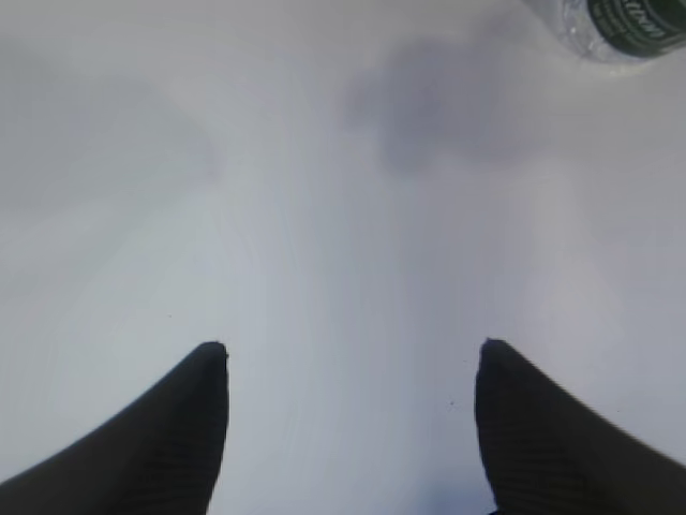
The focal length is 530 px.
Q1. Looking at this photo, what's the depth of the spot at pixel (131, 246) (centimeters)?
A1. Looks like 25.8 cm.

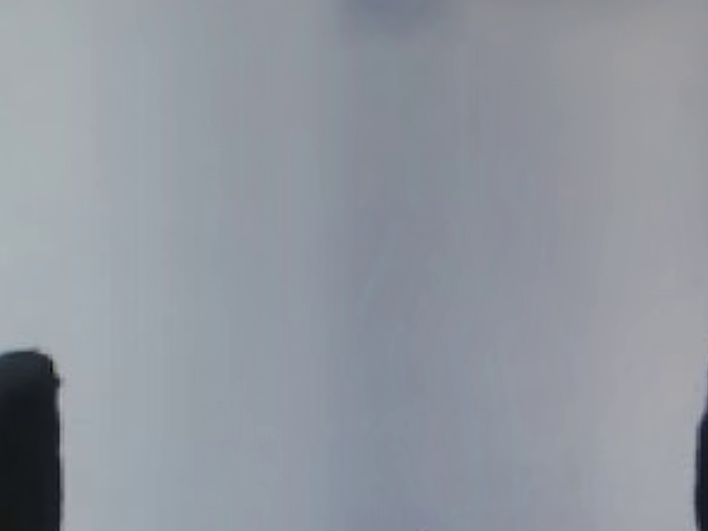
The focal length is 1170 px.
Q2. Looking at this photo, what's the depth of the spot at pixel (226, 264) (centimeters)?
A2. Looks like 29.0 cm.

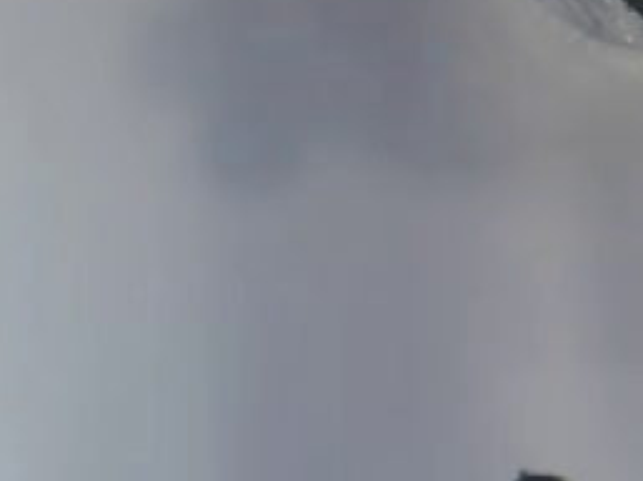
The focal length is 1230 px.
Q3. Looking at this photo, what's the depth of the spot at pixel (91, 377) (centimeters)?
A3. Looks like 27.9 cm.

